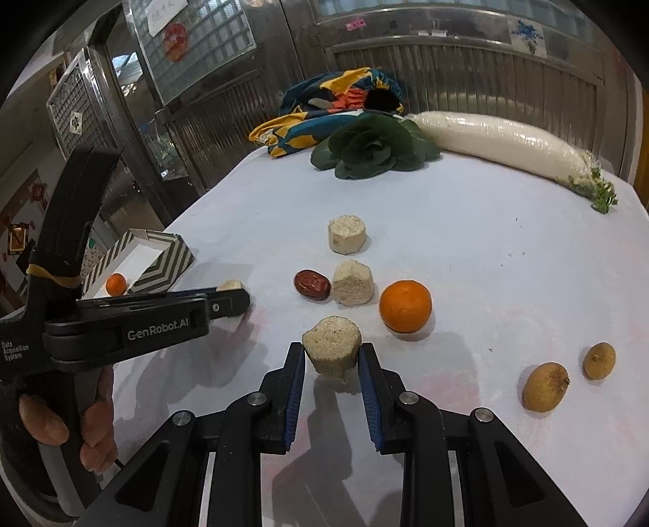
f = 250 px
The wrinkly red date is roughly 1.8 cm across.
